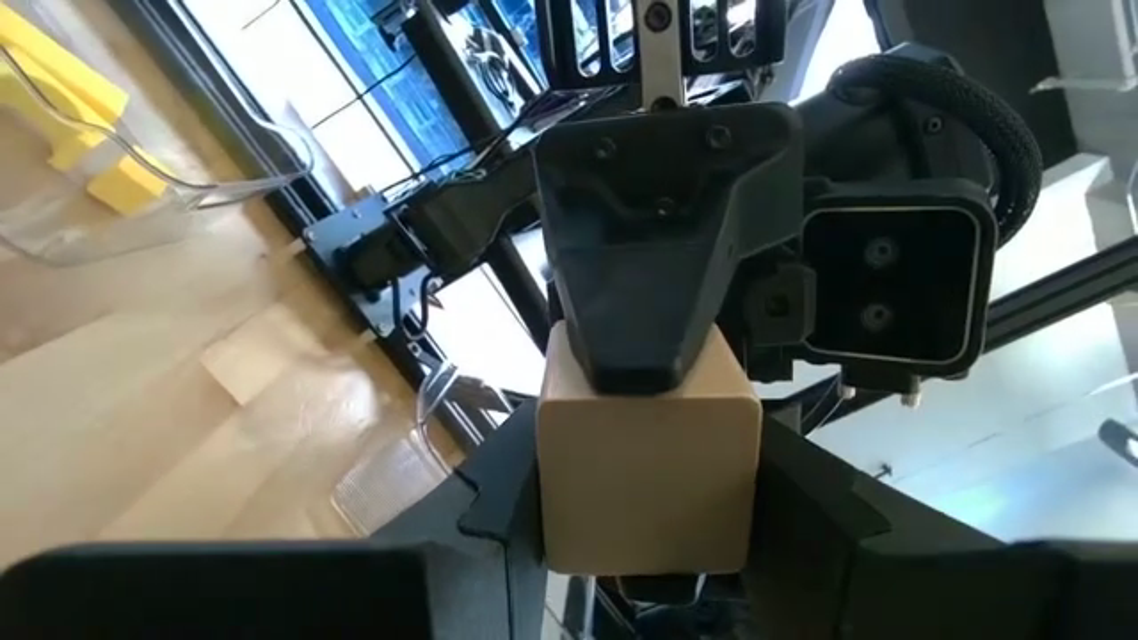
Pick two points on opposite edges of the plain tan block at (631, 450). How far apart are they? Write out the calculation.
Real span ≈ 3.0 cm
Edges: (538, 447), (758, 455)
Span in pixels = √((758 - 538)² + (455 - 447)²) = 220 px
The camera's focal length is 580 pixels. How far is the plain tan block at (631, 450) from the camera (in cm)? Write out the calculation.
Distance from the camera = focal length · real span / span in pixels = 580 · 3.0 / 220 = 7.9 cm
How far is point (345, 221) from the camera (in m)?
0.607
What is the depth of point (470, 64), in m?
1.004
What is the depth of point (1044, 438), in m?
3.269
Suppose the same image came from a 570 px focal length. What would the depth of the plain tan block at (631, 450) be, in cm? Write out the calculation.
Distance from the camera = focal length · real span / span in pixels = 570 · 3.0 / 220 = 7.8 cm
